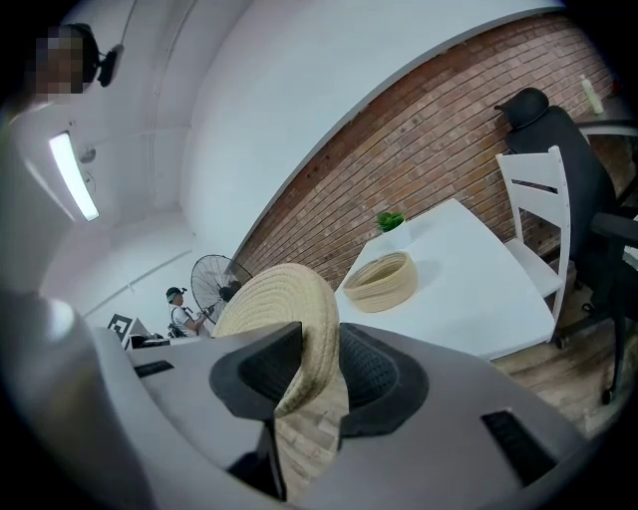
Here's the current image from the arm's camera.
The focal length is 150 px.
- Say whether the box @ [381, 282] sits closer to the lens than the spot at [221, 237] does.
- Yes.
- From the camera's point of view, is the spot at [317, 181] or the spot at [208, 225] farther away? Answer in a sentence.
- When the spot at [208, 225] and the spot at [317, 181] are compared by camera distance, the farther is the spot at [208, 225].
- Along the viewing direction, how far away is the spot at [433, 162]? Answer in a sentence.
- By my estimate, the spot at [433, 162] is 0.63 metres from the camera.
